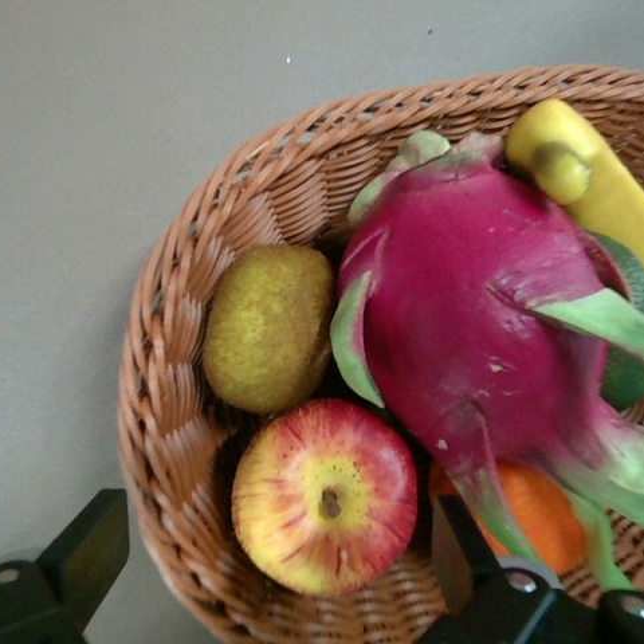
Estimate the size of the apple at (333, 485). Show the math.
Real size ≈ 6.7 cm
Edge pixels: (272, 577), (379, 418)
Size in the image = sqrt((379 - 272)^2 + (577 - 418)^2) = 192 px
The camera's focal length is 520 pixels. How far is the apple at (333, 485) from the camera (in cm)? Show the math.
Depth = focal length * real size / size in the image = 520 * 6.7 / 192 = 18.1 cm
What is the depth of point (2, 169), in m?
0.23
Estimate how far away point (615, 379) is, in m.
0.22
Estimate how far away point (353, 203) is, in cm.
21.5
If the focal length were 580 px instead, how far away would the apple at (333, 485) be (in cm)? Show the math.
Depth = focal length * real size / size in the image = 580 * 6.7 / 192 = 20.2 cm
